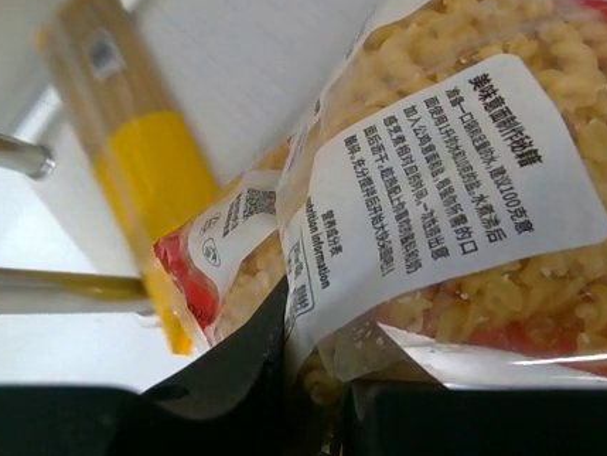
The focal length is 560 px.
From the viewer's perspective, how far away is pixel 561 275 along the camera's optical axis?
8.1 centimetres

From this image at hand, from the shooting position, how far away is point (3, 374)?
1.791 ft

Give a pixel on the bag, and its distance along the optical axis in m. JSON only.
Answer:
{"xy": [512, 200], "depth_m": 0.084}

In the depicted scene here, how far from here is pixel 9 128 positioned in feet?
1.696

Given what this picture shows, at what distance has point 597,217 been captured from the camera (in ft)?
0.267

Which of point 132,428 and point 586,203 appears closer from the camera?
point 132,428

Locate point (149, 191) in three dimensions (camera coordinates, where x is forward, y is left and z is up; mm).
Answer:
(369, 100, 24)

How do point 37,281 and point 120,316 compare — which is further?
point 120,316

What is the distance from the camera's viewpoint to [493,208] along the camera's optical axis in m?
0.085

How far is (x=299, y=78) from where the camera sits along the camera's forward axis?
0.378 metres

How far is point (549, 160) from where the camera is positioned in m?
0.085

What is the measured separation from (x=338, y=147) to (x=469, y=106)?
0.025 meters

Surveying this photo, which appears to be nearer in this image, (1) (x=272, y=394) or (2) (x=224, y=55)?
(1) (x=272, y=394)

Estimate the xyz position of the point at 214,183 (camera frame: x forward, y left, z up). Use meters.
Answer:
(0.384, 0.060, 0.030)

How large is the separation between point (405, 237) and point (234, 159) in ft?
1.023

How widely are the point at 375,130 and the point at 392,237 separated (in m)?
0.023

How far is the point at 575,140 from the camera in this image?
0.086 m
